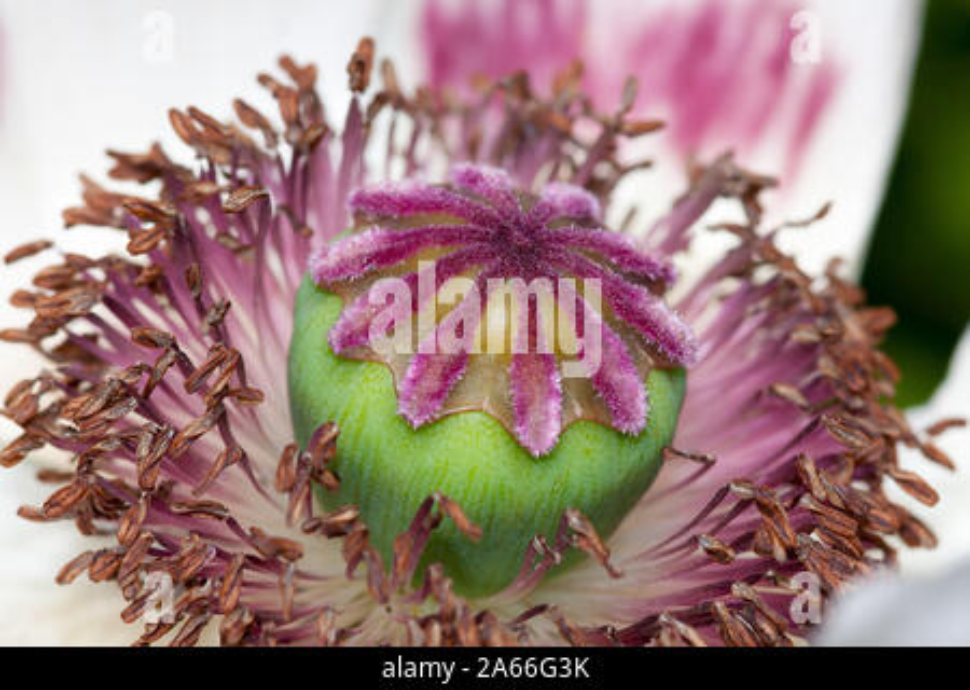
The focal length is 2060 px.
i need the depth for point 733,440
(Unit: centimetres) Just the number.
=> 10.2
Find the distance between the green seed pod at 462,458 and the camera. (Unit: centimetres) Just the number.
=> 8.7
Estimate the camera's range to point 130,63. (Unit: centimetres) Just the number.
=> 11.8
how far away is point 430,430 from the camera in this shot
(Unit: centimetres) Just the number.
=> 8.7
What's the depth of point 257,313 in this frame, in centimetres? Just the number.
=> 9.9
